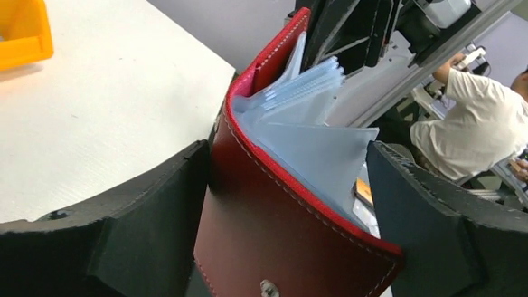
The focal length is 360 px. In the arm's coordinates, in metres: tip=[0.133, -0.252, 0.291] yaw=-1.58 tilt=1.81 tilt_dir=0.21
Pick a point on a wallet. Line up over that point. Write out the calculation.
Wallet: pixel (278, 255)
Going straight down, the gripper lands: below the image
Offset right in the image ≈ 0.004 m
Offset up in the image ≈ -0.044 m, after correcting for the viewing angle (in raw pixels, the point is above the landing spot)
Image right, in the arm's axes = (cos(yaw), sin(yaw)) = (cos(-1.58), sin(-1.58)) = (-0.009, -1.000)
Image up, in the arm's axes = (-sin(yaw), cos(yaw)) = (1.000, -0.009)
Move = offset right * image right + offset up * image up = 0.004 * (-0.009, -1.000) + (-0.044) * (1.000, -0.009) = (-0.044, -0.004) m
New position = tip + move = (0.133, -0.252) + (-0.044, -0.004) = (0.089, -0.256) m
Length of the move = sqrt((-0.044)^2 + (-0.004)^2) = 0.044 m
Lined up already (within 0.02 m)? 0.044 >= 0.02, so no
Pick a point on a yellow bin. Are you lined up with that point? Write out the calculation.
Yellow bin: pixel (24, 29)
Going straight down, the gripper lands: below the image
Offset right in the image ≈ -0.202 m
Offset up in the image ≈ 0.283 m
Image right, in the arm's axes = (cos(yaw), sin(yaw)) = (cos(-1.58), sin(-1.58)) = (-0.009, -1.000)
Image up, in the arm's axes = (-sin(yaw), cos(yaw)) = (1.000, -0.009)
Move = offset right * image right + offset up * image up = -0.202 * (-0.009, -1.000) + 0.283 * (1.000, -0.009) = (0.285, 0.199) m
New position = tip + move = (0.133, -0.252) + (0.285, 0.199) = (0.418, -0.053) m
Length of the move = sqrt(0.285^2 + 0.199^2) = 0.348 m
Lined up (within 0.02 m)? 0.348 >= 0.02, so no
